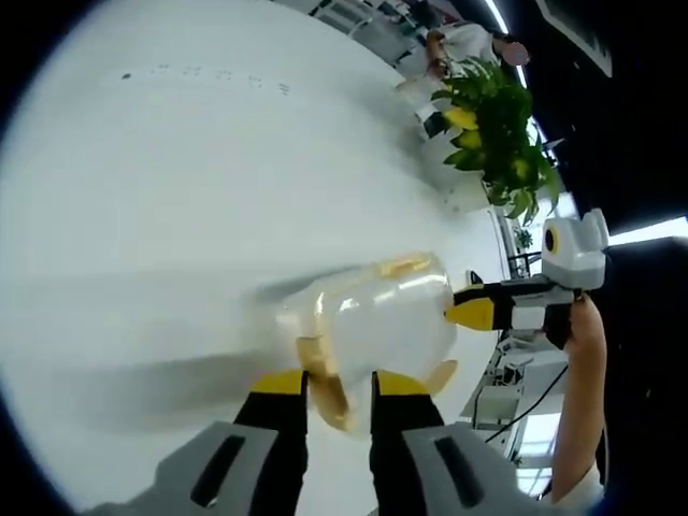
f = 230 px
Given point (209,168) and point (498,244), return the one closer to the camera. Point (209,168), I think.
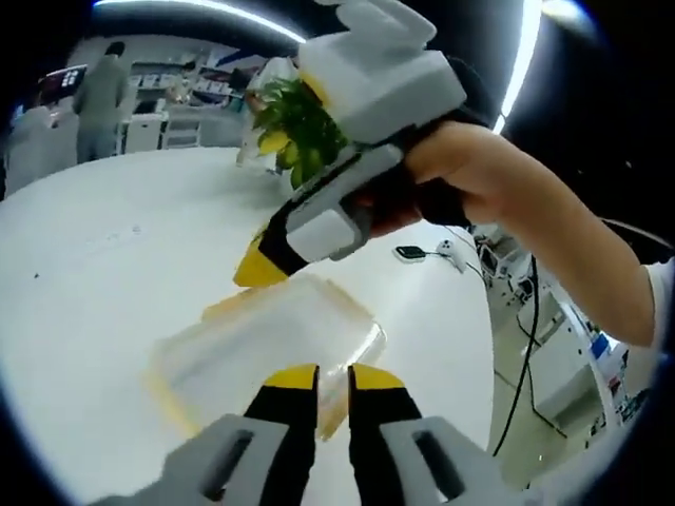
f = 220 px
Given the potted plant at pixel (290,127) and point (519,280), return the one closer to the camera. The potted plant at pixel (290,127), I think.
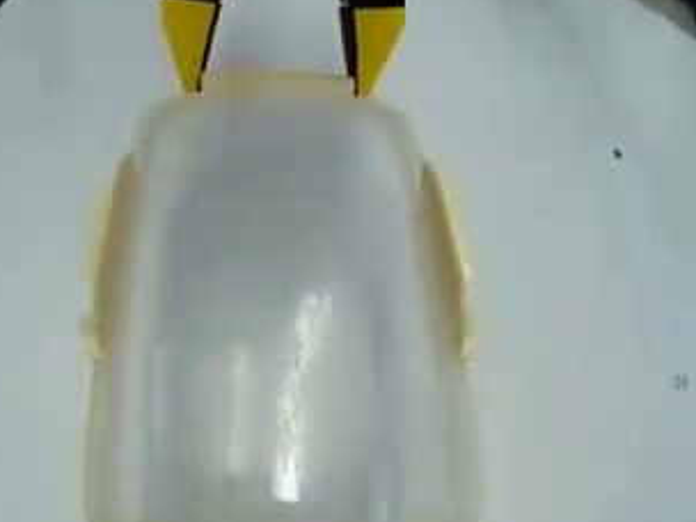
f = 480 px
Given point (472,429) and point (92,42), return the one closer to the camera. Point (472,429), I think.
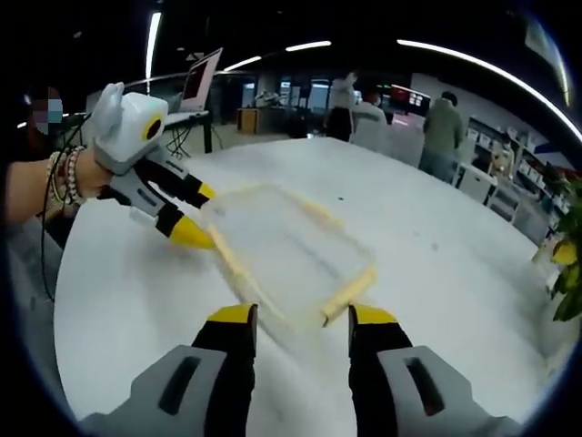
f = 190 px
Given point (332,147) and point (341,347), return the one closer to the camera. Point (341,347), I think.
